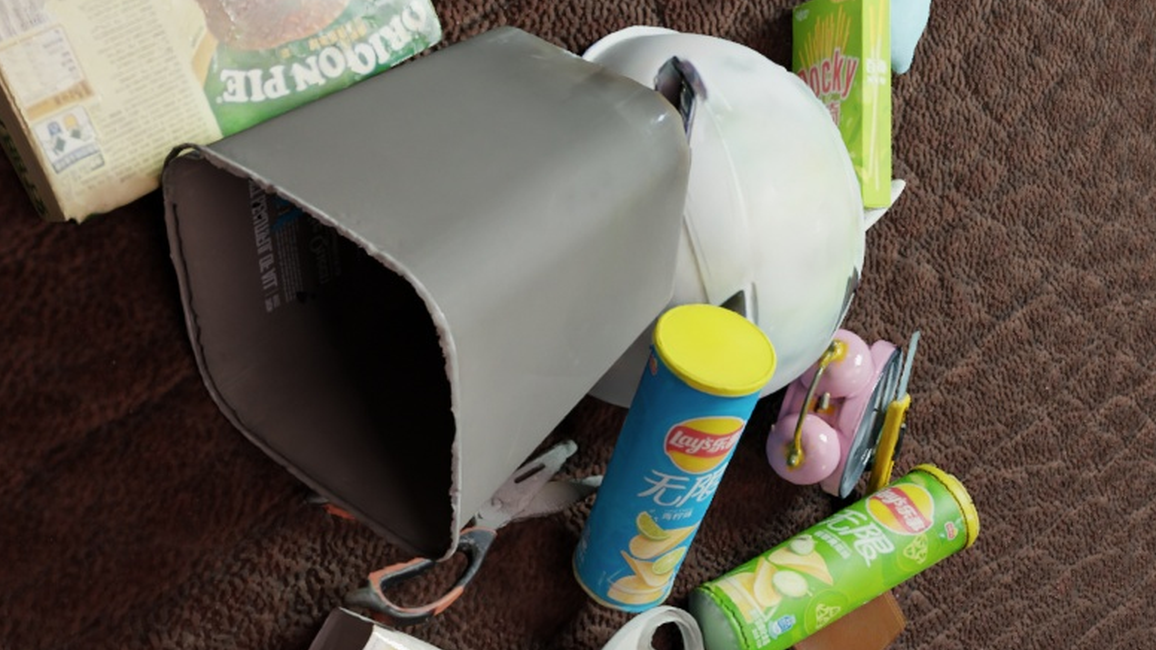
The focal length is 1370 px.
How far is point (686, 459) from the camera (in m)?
0.808
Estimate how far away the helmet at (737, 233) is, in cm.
87.7
